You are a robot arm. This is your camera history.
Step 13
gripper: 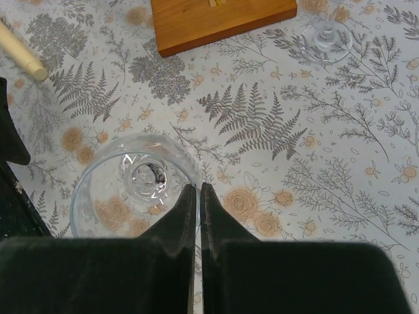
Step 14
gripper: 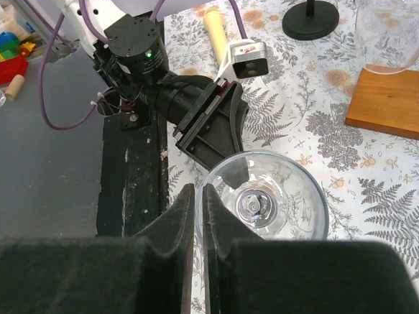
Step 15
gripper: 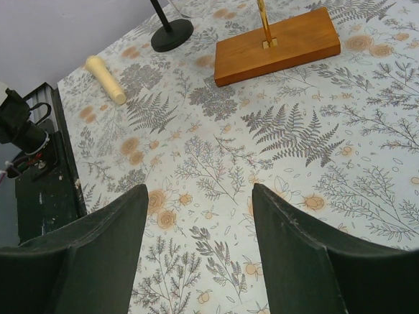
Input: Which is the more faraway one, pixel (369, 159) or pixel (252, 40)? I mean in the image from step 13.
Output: pixel (252, 40)
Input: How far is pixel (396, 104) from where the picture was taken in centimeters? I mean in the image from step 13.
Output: 35.4cm
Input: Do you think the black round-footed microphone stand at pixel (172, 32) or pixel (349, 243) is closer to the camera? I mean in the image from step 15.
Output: pixel (349, 243)
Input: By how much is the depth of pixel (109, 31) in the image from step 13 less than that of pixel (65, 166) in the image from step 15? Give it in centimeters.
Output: 8.1cm
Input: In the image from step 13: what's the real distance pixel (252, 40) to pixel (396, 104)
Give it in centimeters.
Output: 21.2cm
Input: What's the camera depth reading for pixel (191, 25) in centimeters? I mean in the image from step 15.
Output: 68.6cm
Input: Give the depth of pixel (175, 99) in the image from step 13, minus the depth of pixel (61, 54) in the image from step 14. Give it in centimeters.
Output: -39.1cm
